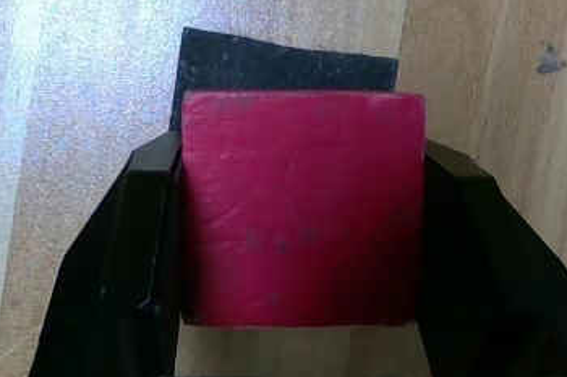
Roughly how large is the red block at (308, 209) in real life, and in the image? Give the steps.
Real size ~ 4.0 cm
Edges: (185, 209), (422, 209)
Size in pixels = 422 - 185 = 237 px
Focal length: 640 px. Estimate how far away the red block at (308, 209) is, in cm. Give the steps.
Depth = focal length * real size / size in pixels = 640 * 4.0 / 237 = 10.8 cm
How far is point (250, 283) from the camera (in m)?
0.11
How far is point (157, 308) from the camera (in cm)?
8.2
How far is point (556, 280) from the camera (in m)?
0.08
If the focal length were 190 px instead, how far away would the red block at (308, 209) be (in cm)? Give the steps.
Depth = focal length * real size / size in pixels = 190 * 4.0 / 237 = 3.2 cm
